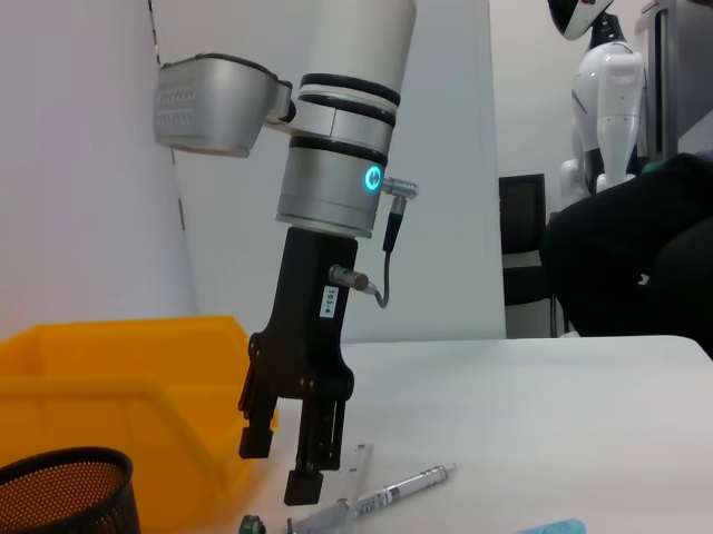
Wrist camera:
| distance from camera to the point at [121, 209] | 747 mm. |
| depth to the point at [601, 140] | 1842 mm. |
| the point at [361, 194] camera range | 372 mm. |
